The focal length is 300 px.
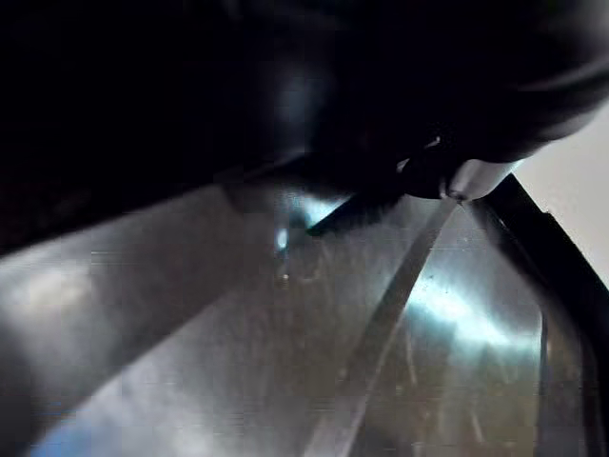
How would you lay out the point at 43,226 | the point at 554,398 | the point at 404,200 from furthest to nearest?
the point at 554,398
the point at 404,200
the point at 43,226

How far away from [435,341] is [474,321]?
0.031 meters

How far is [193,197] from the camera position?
0.066m

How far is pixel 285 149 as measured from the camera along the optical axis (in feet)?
0.242

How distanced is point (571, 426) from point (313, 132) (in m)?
0.181

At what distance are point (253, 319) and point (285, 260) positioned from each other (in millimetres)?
18

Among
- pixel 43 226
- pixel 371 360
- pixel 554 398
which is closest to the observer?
pixel 43 226

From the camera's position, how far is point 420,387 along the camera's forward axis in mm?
96

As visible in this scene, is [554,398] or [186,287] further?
[554,398]

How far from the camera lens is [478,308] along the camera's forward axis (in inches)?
5.13

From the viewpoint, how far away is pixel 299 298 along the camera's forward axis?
77 millimetres

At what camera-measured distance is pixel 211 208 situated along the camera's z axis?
0.222 feet

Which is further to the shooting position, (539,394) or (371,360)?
(539,394)

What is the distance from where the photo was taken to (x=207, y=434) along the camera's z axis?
0.055 metres

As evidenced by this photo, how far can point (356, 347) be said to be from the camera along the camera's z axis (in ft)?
0.279

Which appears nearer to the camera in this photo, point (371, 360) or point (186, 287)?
point (186, 287)

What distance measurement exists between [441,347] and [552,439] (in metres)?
0.078

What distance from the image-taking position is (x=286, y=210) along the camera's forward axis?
0.265 ft

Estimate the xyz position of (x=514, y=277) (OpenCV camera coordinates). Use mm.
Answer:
(108, 17, 158)

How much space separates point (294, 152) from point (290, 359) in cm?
5.1

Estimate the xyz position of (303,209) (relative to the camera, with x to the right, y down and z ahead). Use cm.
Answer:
(-0.2, -1.0, 8.4)

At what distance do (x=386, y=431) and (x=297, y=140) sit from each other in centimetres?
8.2

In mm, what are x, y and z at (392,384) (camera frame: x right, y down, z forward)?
(25, 42, 90)
